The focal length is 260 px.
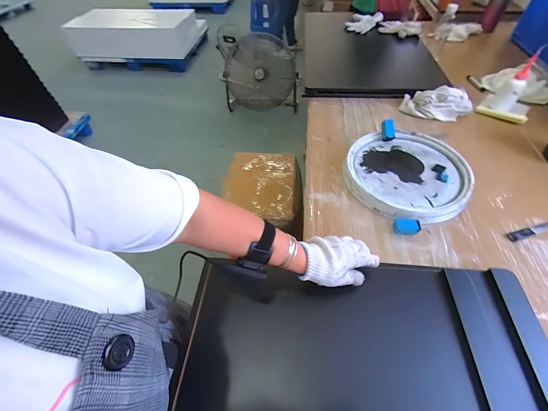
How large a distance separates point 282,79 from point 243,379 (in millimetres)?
2223

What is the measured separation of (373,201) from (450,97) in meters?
0.480

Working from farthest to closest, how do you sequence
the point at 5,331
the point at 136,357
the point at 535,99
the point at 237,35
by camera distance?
the point at 237,35 → the point at 535,99 → the point at 136,357 → the point at 5,331

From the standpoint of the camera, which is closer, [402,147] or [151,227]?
[151,227]

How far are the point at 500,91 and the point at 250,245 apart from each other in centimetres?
98.8

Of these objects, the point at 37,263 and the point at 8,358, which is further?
the point at 37,263

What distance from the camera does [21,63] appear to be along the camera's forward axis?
173.0cm

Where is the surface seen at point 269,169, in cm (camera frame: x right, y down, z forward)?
(-1.6, -12.6, 92.7)

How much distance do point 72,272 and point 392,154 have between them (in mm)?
735

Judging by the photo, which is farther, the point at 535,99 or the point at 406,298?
the point at 535,99

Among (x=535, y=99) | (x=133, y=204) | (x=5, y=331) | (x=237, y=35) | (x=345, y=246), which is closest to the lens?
(x=5, y=331)

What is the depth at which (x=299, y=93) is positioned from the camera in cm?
225.8

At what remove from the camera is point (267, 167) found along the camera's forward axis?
0.939 m

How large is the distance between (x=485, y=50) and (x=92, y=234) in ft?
6.033

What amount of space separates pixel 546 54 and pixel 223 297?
1473mm

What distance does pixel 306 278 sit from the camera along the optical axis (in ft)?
1.370

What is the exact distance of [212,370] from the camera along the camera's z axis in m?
0.564

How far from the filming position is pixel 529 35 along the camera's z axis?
1091mm

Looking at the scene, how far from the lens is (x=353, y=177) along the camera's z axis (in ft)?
2.134

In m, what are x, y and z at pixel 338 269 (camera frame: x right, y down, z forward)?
(0.103, 0.102, 0.418)

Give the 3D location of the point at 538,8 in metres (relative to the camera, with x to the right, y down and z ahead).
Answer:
(1.065, -0.791, 1.056)

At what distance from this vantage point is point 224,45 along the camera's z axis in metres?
2.249

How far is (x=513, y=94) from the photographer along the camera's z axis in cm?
81.0
